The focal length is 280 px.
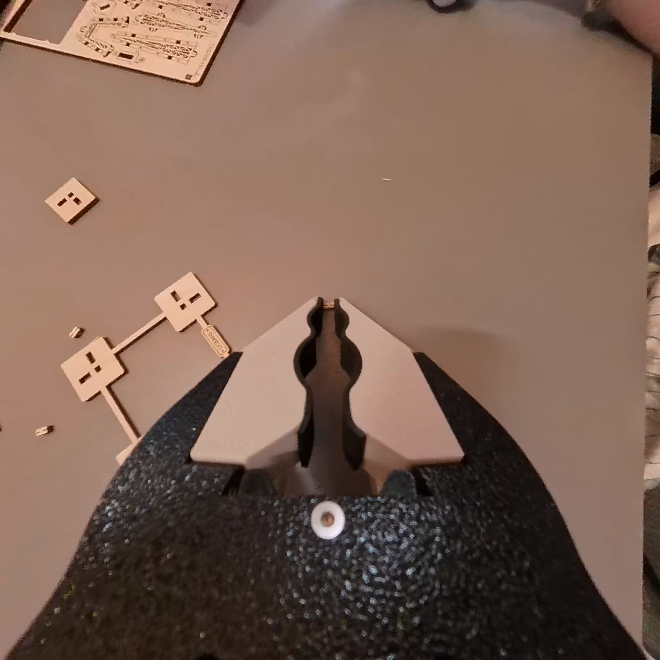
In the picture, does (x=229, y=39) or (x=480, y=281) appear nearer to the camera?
(x=480, y=281)

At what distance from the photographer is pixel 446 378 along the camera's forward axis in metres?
0.087

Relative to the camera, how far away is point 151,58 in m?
0.191

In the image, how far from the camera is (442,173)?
0.555ft

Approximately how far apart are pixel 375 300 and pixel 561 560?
121mm

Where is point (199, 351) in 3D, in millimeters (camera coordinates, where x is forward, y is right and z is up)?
(151, -71, -12)

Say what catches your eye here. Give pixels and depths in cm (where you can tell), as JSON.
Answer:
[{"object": "tiny light-wood peg", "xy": [328, 304]}, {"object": "smooth grey counter", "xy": [428, 214], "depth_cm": 16.4}, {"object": "part-emptied plywood sheet", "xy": [118, 35], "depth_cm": 19.6}, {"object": "loose slotted square", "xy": [72, 200], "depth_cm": 16.9}]

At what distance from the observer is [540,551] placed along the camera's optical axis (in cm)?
4.9

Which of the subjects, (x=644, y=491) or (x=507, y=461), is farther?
(x=644, y=491)

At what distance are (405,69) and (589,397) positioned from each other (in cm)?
22.9

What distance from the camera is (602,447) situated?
135mm

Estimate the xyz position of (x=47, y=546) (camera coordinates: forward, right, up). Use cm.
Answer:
(13.3, -13.5, -10.4)

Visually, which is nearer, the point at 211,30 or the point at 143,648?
the point at 143,648

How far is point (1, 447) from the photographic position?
143mm

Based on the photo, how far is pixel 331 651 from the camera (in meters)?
0.037

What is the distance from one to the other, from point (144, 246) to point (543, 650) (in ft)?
0.690

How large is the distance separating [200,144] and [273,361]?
169mm

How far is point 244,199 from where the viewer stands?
0.170 m
